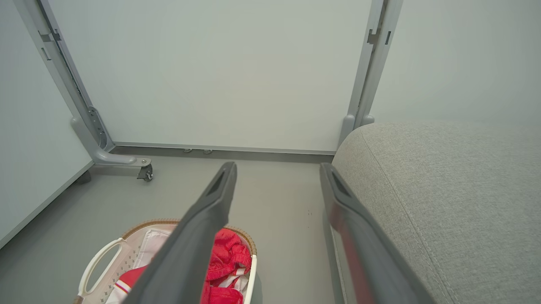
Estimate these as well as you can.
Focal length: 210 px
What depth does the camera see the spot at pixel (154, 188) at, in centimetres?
Its depth is about 75.5 centimetres.
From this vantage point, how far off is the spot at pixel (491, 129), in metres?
The depth is 0.393 metres.
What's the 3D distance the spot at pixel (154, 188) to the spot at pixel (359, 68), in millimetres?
~815 millimetres
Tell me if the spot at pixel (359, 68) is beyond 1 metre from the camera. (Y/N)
N
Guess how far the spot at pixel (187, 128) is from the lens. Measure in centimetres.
Approximately 80.4 centimetres.
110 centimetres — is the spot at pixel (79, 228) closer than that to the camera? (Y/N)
Y
